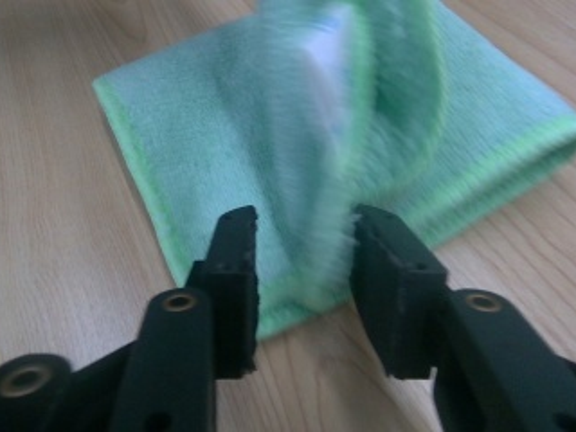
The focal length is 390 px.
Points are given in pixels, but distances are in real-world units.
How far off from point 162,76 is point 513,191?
0.434 feet

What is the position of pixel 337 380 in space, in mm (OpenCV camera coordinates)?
(14, 46, 110)

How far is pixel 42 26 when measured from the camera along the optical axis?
0.21 meters

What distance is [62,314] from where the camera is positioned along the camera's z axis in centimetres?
13.0

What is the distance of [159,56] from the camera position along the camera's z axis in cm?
15.7

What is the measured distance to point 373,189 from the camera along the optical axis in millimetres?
98

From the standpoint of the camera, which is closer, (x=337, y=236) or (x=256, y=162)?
(x=337, y=236)

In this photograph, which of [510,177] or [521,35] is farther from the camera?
[521,35]

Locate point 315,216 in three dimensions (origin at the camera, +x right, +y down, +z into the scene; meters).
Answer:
(0.007, 0.000, 0.093)

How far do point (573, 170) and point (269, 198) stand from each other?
100 mm

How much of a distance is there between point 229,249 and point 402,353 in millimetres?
38

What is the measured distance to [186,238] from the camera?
0.420 ft

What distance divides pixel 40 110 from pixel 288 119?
141 mm

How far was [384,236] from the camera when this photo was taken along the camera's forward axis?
0.08m

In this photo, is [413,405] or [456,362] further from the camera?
[413,405]

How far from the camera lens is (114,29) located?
0.20 m

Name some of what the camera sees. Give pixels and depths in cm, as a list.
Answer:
- cloth (188, 117): 14.8 cm

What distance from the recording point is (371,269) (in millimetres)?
82
